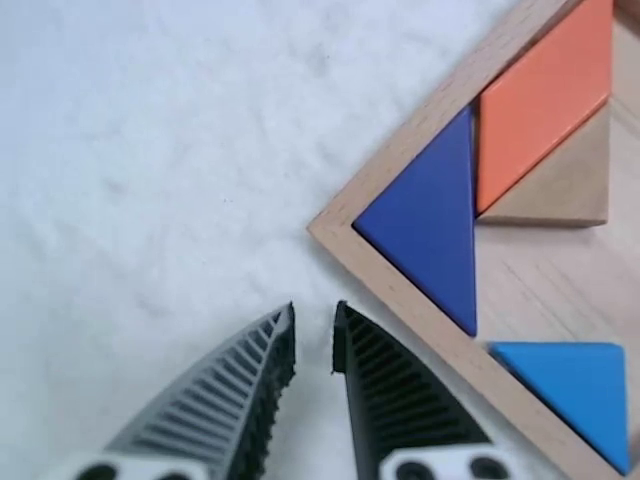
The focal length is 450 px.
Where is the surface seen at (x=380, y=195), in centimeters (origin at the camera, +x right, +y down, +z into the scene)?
(1.8, -1.3, 13.2)

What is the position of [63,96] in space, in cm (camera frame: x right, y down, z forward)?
(-8.9, -5.0, 15.6)

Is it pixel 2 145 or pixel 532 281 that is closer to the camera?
pixel 532 281

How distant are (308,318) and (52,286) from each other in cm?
8.8

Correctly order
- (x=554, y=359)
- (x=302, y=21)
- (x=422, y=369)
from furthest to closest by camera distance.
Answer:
(x=302, y=21) → (x=554, y=359) → (x=422, y=369)

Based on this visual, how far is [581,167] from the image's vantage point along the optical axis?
0.12 metres

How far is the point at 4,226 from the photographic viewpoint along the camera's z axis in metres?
0.16

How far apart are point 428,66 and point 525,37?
27 millimetres

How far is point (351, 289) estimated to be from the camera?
0.455 ft

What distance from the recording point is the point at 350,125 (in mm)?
141

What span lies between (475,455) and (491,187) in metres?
0.07

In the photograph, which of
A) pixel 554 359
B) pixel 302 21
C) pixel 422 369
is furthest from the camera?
pixel 302 21

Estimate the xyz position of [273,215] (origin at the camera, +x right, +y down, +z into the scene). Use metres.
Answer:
(-0.015, -0.008, 0.143)

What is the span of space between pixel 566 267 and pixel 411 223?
0.151 ft

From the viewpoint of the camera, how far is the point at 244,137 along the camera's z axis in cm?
14.6

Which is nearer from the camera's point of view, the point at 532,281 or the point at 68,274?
the point at 532,281

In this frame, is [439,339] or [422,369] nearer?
[422,369]

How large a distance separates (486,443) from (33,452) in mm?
148

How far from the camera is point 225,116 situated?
0.484ft

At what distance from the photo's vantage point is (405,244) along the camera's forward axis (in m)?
0.13

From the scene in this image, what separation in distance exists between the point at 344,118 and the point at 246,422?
95mm

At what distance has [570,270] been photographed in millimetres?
130

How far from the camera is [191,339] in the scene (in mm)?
145
